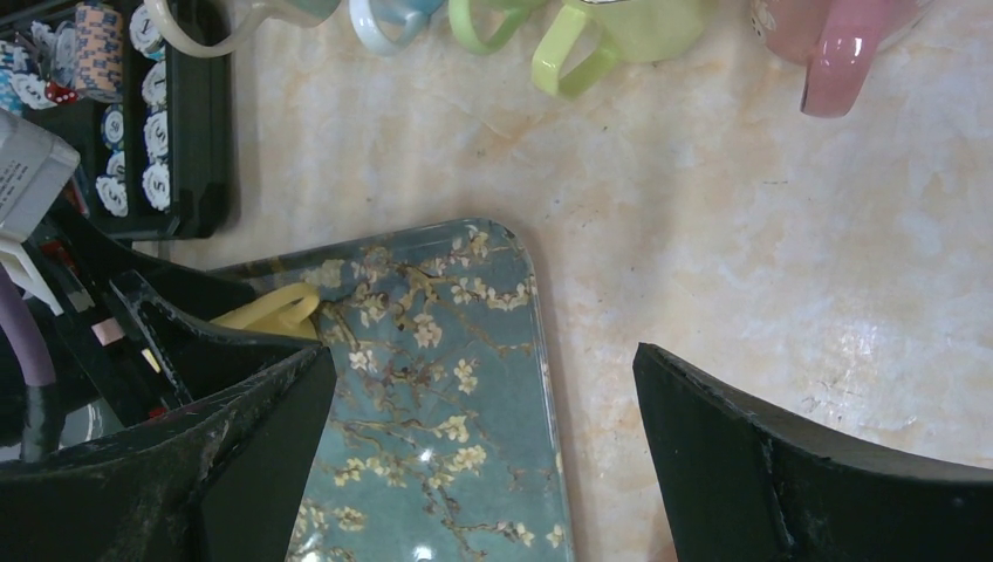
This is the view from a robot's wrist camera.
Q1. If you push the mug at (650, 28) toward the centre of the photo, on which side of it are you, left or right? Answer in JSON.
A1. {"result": "right"}

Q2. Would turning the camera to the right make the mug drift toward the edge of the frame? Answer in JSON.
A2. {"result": "no"}

